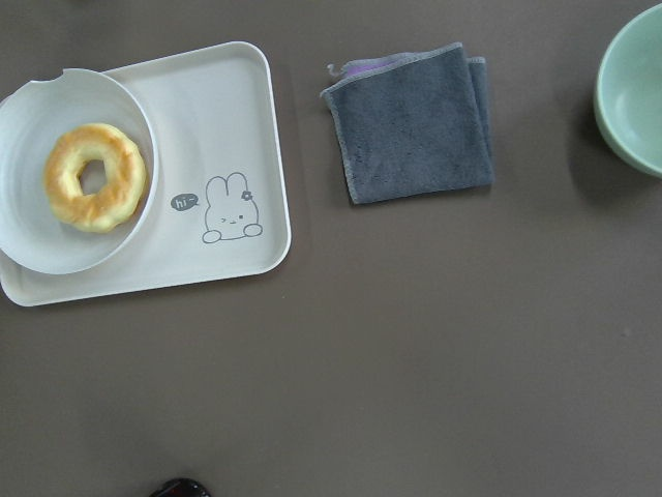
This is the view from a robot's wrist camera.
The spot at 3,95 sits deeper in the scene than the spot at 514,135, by 0.103 meters.
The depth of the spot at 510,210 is 0.405 meters.
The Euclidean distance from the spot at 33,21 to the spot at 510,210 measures 0.528 meters.
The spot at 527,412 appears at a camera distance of 0.391 meters.
